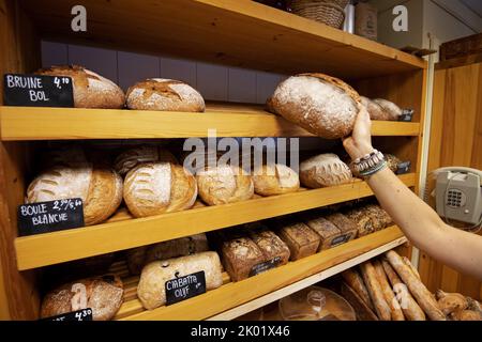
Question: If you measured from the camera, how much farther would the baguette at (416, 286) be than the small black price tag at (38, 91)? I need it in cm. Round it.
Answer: 63

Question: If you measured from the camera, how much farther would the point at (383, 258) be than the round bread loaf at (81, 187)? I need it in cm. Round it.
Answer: 70

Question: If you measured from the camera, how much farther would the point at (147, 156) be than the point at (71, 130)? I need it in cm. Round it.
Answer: 23

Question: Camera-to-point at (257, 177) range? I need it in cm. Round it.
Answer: 94

